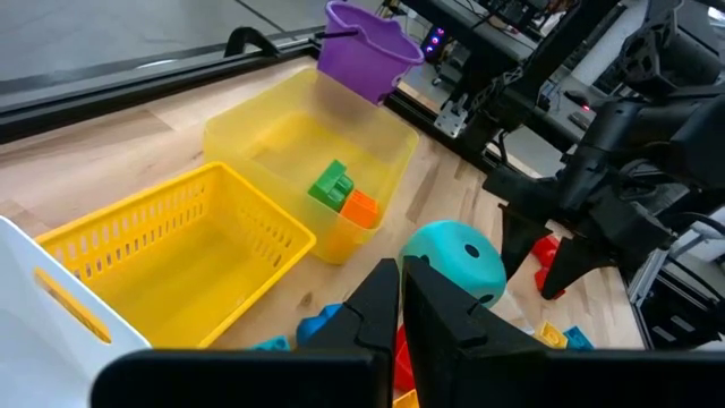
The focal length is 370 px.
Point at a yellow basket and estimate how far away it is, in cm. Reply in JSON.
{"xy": [182, 253], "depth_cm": 30.7}
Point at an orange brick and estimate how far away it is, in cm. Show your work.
Position in the image: (358, 210)
Edges: (347, 201), (376, 218)
Size in the image = sqrt((376 - 347)^2 + (218 - 201)^2) = 34 px
Physical size: about 3.3 cm
Depth = focal length * physical size / size in the image = 370 * 3.3 / 34 = 35.9 cm
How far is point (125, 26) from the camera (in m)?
2.202
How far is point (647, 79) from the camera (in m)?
0.317
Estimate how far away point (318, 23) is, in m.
3.775
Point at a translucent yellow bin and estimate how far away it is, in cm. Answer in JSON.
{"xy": [308, 125], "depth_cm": 53.8}
